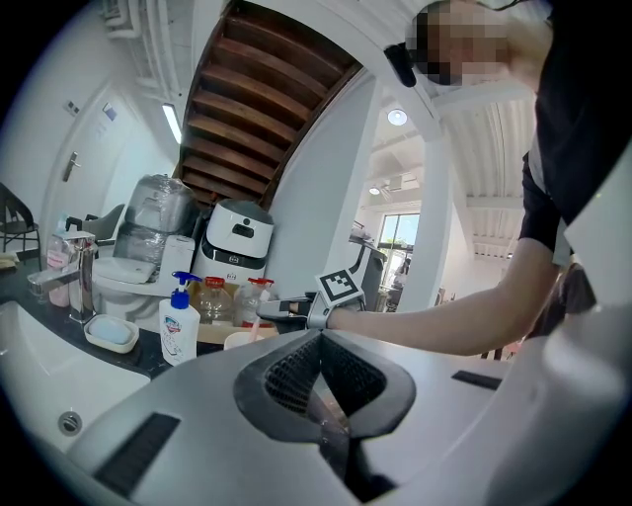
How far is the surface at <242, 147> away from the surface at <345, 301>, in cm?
It comes to 198.8 centimetres.

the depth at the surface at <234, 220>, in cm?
Depth: 102.3 centimetres.

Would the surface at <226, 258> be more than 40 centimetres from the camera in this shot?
Yes

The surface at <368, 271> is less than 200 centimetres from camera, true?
Yes

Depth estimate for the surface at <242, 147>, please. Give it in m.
Roughly 1.413 metres from the viewpoint.

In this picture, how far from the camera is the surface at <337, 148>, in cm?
Somewhere near 90.7 centimetres.

